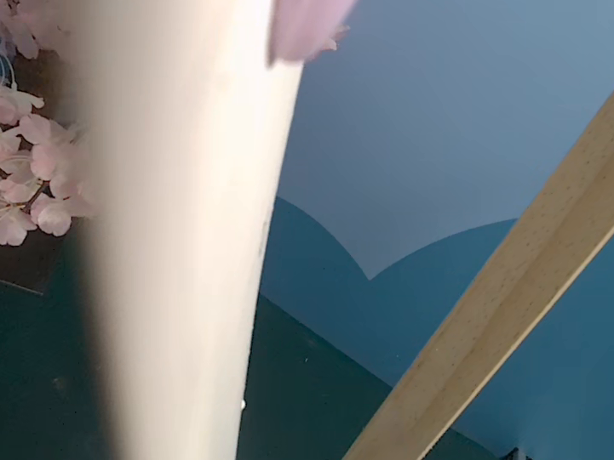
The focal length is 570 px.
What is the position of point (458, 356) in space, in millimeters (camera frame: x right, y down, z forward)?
(64, 51, 272)

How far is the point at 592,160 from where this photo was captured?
222 millimetres

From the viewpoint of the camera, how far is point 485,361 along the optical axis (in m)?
0.268

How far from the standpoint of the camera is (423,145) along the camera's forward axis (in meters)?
0.630

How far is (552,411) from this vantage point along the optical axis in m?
0.712

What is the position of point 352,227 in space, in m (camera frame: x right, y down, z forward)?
(0.048, -0.004, 0.687)

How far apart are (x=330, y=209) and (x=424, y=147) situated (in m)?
0.126

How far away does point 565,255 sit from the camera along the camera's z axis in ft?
0.776

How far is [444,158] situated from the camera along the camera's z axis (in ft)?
2.072

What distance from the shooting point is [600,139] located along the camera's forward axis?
21.9 cm

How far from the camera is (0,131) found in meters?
0.331

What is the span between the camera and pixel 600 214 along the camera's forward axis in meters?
0.225

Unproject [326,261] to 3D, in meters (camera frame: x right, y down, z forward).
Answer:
(0.018, 0.034, 0.710)
